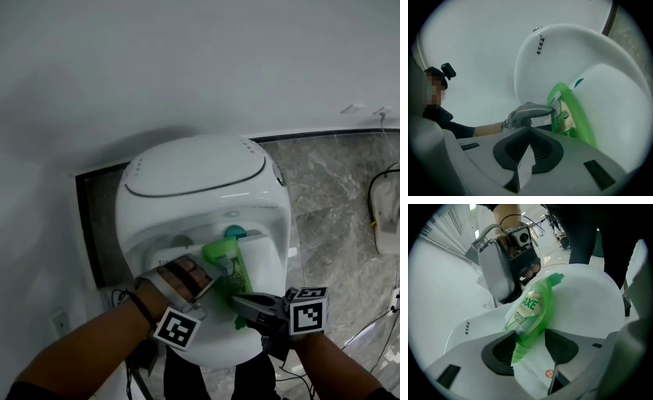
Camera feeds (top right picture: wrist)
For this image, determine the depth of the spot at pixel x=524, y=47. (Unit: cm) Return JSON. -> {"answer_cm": 12.8}
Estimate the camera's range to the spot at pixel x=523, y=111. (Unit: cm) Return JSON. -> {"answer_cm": 12.8}
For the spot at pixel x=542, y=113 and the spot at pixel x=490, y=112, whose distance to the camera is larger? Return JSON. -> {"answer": "spot at pixel x=490, y=112"}
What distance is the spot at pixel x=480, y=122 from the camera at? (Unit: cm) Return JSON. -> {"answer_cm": 58.7}
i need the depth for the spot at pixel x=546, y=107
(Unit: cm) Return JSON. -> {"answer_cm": 12.5}
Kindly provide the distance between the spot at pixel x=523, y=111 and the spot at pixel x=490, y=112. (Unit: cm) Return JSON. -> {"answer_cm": 81.7}
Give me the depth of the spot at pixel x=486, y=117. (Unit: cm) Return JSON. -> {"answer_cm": 65.1}
